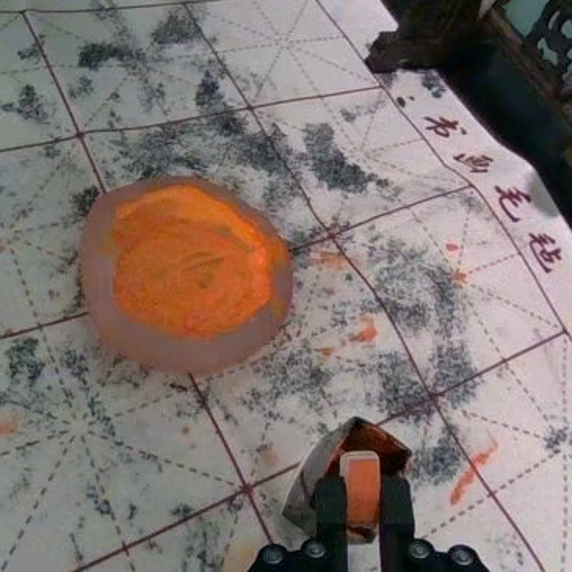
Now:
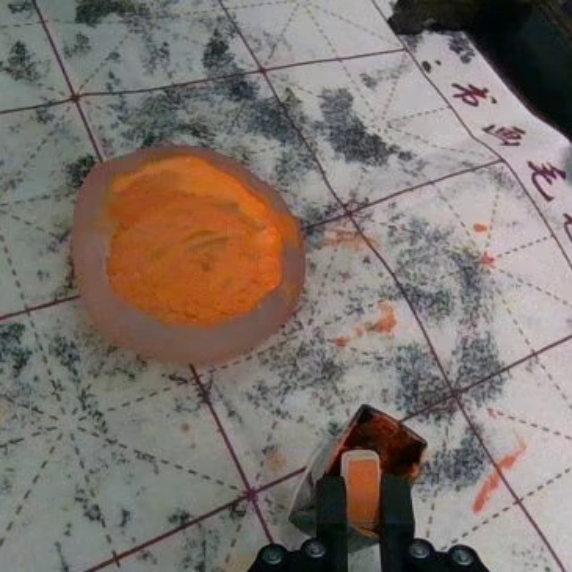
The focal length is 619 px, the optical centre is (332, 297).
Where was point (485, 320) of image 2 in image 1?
[458, 330]
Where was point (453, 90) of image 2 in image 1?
[426, 122]
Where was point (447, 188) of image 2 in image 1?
[421, 212]
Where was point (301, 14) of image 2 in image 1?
[285, 56]
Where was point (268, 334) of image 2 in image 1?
[260, 345]
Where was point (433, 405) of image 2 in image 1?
[412, 407]
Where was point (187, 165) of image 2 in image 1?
[183, 194]
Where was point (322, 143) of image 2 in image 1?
[306, 172]
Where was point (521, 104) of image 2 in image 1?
[488, 134]
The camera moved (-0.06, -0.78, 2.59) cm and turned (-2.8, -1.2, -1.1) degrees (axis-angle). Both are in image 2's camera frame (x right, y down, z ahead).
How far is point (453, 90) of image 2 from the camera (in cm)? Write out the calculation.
Same point in image 1: (426, 122)
Lens distortion: small
Without the rotation = (426, 122) rotated by (2.8, 1.2, 1.1) degrees = (445, 90)
Parallax in x = 445 - 453 = -8 px, too small to triangulate
Estimated depth ≈ 36.5 cm
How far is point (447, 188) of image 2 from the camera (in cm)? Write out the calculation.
Same point in image 1: (421, 212)
Lens distortion: small
Without the rotation = (421, 212) rotated by (2.8, 1.2, 1.1) degrees = (437, 182)
Parallax in x = 437 - 447 = -10 px
Pixels from centre = 437 - 332 = 105 px
Depth = (focal length × move right - pixels from centre × move ahead) / parallax = (619 × (-0.06) - 105 × 2.59) / (-10) = (-37.14 - 271.95) / (-10) = -309.09 / (-10) = 30.9 cm
